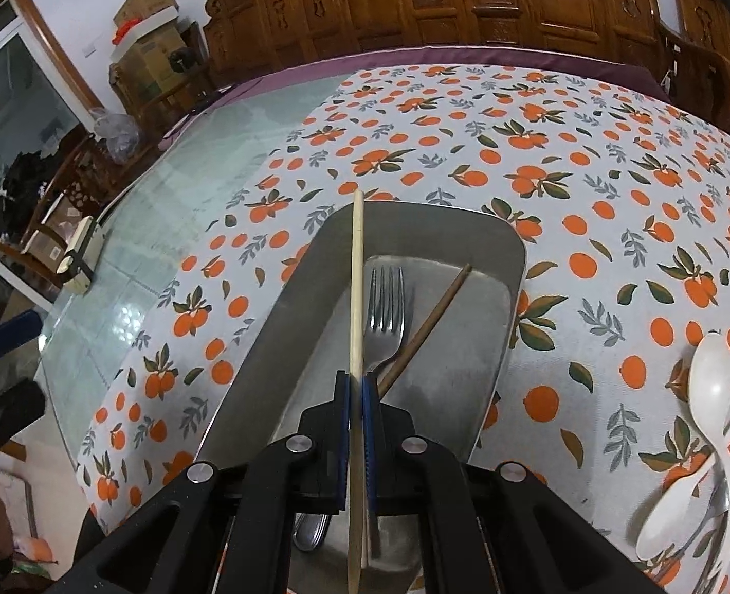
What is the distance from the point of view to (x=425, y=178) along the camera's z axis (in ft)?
0.90

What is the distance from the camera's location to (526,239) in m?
0.21

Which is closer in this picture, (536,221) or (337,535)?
(337,535)

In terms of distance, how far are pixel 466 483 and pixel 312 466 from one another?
0.04 meters

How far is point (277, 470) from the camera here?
0.219 ft

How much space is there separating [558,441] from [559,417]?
0.046 feet

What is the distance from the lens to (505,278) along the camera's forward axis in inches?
7.26

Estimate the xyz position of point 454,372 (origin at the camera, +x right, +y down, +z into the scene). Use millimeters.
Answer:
(52, 43, 175)

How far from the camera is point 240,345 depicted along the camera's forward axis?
0.23 meters

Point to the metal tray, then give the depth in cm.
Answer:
(490,264), 18.8 cm

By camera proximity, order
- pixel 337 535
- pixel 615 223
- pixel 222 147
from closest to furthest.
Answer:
pixel 337 535 → pixel 615 223 → pixel 222 147

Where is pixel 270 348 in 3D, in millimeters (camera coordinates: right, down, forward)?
(-54, 29, 172)

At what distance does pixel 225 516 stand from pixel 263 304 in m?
0.20

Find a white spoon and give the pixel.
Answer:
[712, 374]

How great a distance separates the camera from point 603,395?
5.46 inches

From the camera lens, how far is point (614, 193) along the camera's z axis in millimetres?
205

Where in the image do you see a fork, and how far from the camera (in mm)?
(383,311), 203 mm

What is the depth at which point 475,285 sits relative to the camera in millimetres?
199

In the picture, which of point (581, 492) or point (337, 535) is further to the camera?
point (337, 535)

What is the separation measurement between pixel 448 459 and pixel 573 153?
31.4 centimetres

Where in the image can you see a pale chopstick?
[356, 286]

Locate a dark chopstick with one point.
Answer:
[435, 317]
